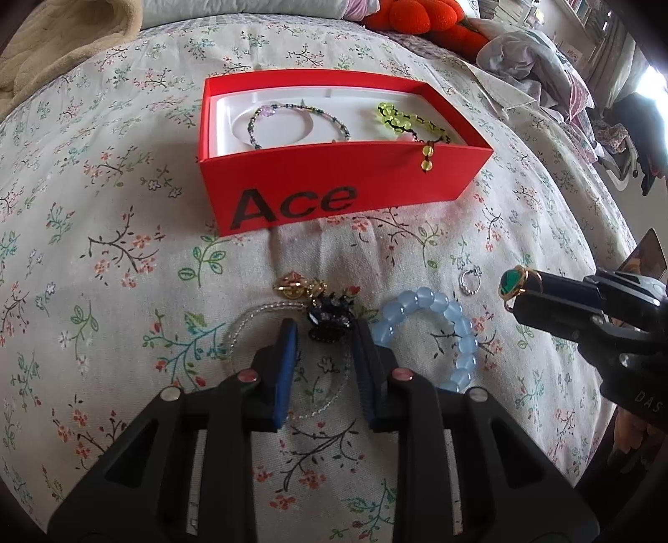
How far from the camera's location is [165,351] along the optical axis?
0.102m

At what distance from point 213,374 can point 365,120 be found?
17.3cm

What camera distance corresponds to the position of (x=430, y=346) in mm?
123

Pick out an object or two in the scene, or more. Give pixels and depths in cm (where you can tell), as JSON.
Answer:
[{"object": "black beaded charm", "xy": [330, 320], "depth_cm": 11.8}, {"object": "dark beaded bracelet", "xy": [292, 121]}, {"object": "yellow-green bracelet", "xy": [401, 119]}, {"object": "blue bead bracelet", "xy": [443, 330]}, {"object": "green stone", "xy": [516, 284], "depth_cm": 10.5}, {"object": "small silver ring", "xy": [469, 284]}]

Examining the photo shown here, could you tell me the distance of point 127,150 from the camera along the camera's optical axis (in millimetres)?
151

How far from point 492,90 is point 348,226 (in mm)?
516

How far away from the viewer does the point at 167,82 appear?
9.00 inches

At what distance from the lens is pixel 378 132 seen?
0.479 feet

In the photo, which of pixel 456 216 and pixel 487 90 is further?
pixel 487 90

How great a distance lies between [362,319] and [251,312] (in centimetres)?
5.4

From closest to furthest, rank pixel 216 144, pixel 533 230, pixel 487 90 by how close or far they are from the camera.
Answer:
pixel 216 144 → pixel 533 230 → pixel 487 90

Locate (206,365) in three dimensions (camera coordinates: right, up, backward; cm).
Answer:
(-5.5, -4.8, -10.5)

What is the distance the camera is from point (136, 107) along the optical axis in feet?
0.637

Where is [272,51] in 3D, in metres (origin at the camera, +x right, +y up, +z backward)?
(-0.072, 0.302, -0.268)

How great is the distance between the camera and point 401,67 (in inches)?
12.70

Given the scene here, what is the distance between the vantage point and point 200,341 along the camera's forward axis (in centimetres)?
11.0

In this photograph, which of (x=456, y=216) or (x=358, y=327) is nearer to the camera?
(x=358, y=327)

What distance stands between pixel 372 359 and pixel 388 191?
10.0 cm
